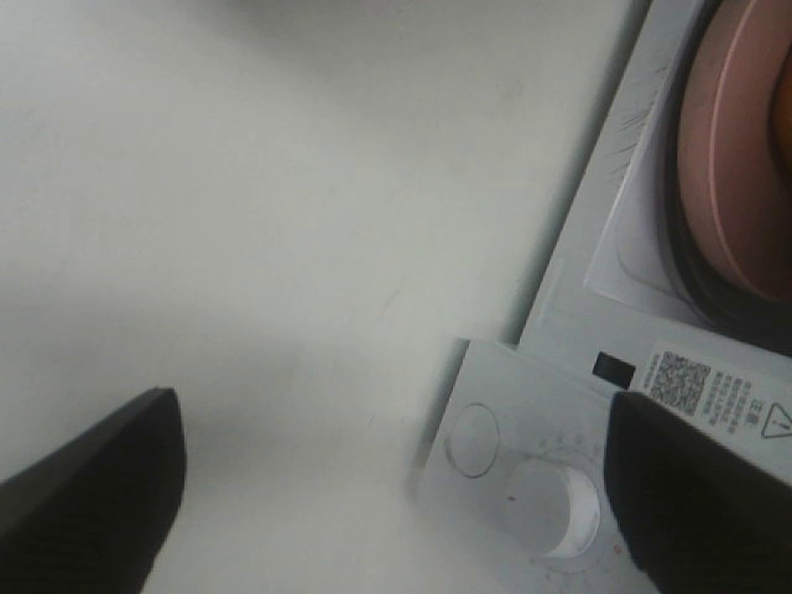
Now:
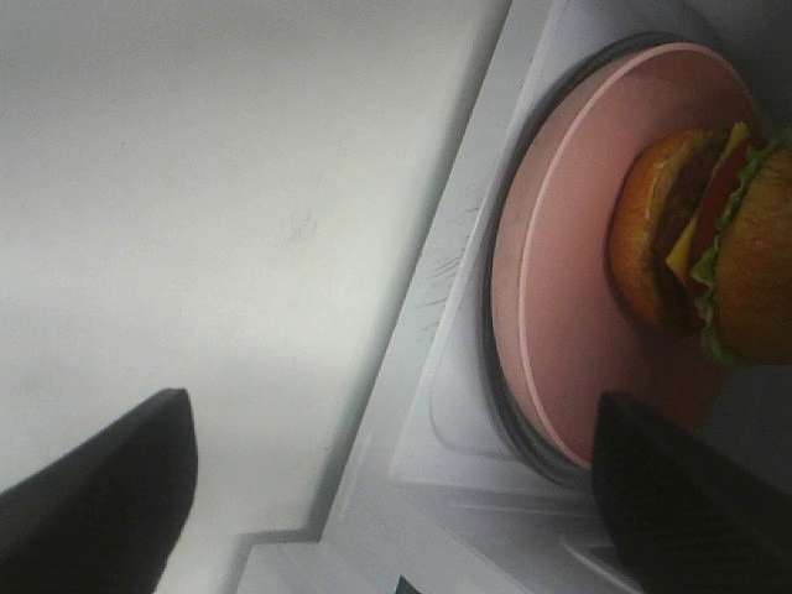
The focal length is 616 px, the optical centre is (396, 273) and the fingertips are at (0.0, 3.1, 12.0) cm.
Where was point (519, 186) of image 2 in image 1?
[713, 37]
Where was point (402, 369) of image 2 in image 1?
[593, 205]
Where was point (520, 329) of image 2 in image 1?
[709, 156]
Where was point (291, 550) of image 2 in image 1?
[499, 344]
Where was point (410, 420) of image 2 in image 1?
[600, 245]
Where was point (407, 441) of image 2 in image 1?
[598, 261]
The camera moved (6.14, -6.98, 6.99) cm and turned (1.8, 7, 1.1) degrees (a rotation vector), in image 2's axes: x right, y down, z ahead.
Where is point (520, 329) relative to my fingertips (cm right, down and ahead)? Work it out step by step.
Match in image 1: (709, 156)
Lens distortion: small
Corrected for the turn = (709, 156) rotated by (-1.8, -7, -1.1) degrees = (616, 176)
Disparity in y = 176 - 329 = -153 px
Pixels from centre = 176 - 273 = -97 px
Depth = (focal length * move down - pixels from centre * move ahead) / disparity = (616 * (-6.98) - (-97) * 6.99) / (-153) = (-4299.68 - (-678.03)) / (-153) = -3621.65 / (-153) = 23.7 cm
Right of the camera = (x - centre x) * depth / focal length = (520 - 396) * 23.7 / 616 = 4.8 cm
Down from the camera = (y - centre y) * depth / focal length = (329 - 273) * 23.7 / 616 = 2.2 cm
Offset = (right, down, depth) - fingertips = (4.8, 2.2, 23.7) - (0.0, 3.1, 12.0) = (4.8, -0.9, 11.7) cm
Between the fingers? no
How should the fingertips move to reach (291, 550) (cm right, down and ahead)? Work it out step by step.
Match in image 1: (499, 344)
Lens distortion: small
Corrected for the turn = (499, 344) rotated by (-1.8, -7, -1.1) degrees = (425, 361)
Disparity in y = 361 - 550 = -189 px
Pixels from centre = 361 - 273 = 88 px
Depth = (focal length * move down - pixels from centre * move ahead) / disparity = (616 * (-6.98) - 88 * 6.99) / (-189) = (-4299.68 - 615.12) / (-189) = -4914.8 / (-189) = 26.0 cm
Right of the camera = (x - centre x) * depth / focal length = (291 - 396) * 26.0 / 616 = -4.4 cm
Down from the camera = (y - centre y) * depth / focal length = (550 - 273) * 26.0 / 616 = 11.7 cm
Offset = (right, down, depth) - fingertips = (-4.4, 11.7, 26.0) - (0.0, 3.1, 12.0) = (-4.4, 8.6, 14.0) cm
Between the fingers? no
